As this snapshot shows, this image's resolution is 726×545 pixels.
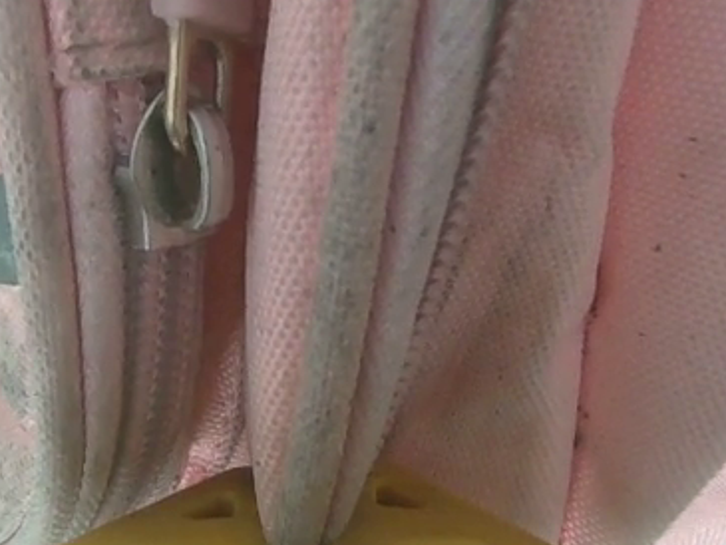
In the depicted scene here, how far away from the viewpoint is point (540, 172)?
82mm

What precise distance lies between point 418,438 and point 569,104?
0.04 m

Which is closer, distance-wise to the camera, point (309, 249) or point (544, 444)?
point (309, 249)

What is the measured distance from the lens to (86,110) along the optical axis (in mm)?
70

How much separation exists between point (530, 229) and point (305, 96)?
0.03 meters

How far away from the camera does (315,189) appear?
2.61 inches

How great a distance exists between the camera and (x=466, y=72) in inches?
2.60

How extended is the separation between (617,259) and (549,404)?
2.0 centimetres

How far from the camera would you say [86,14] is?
66 millimetres

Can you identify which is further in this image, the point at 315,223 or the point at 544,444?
the point at 544,444

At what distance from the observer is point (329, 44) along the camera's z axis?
62 millimetres

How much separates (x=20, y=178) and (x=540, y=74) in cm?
5.0

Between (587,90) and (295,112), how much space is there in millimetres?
31

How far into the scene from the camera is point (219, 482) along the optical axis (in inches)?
3.36

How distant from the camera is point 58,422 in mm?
81

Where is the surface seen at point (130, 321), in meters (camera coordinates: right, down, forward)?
(-0.025, 0.005, 0.081)

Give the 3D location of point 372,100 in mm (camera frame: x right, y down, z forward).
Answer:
(1, -14, 63)

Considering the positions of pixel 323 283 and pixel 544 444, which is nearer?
pixel 323 283

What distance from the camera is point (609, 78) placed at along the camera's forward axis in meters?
0.08

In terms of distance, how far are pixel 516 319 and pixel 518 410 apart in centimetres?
1.3

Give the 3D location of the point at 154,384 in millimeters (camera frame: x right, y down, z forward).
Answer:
(-23, 12, 85)
